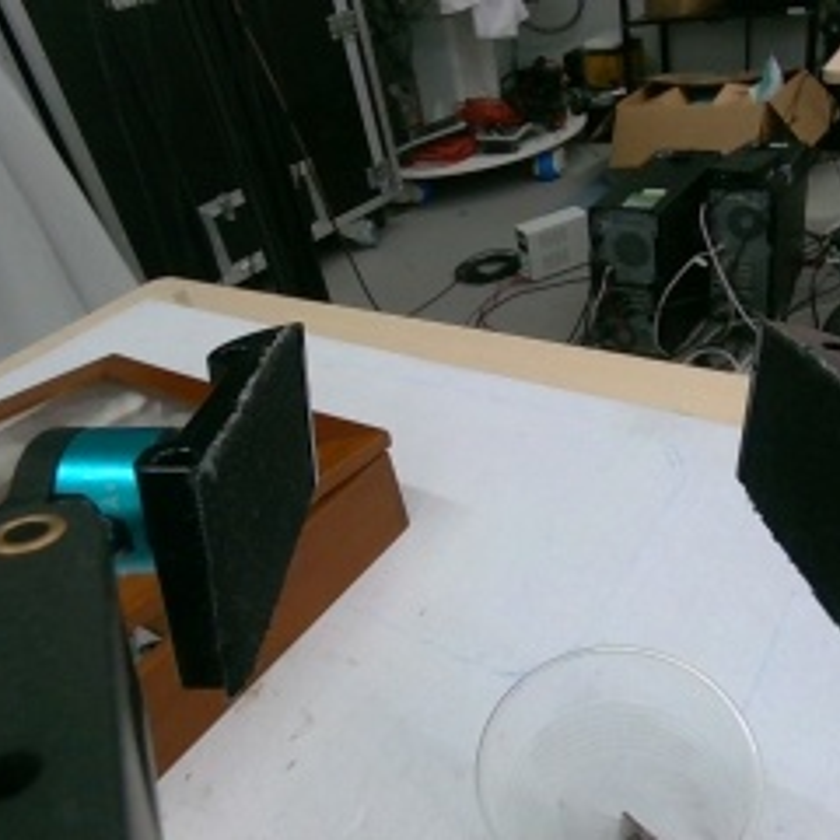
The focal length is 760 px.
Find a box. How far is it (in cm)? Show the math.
Location: (694, 113)
Opposite edges: (616, 124), (831, 99)
Span in the image = √((831 − 616)² + (124 − 99)²) = 216 px
Actual span ≈ 69.2 cm
Distance = focal length × actual span / span in the image = 760 × 69.2 / 216 = 243.5 cm
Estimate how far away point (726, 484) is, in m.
0.399
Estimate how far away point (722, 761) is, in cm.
19.4
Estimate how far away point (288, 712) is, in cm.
33.0
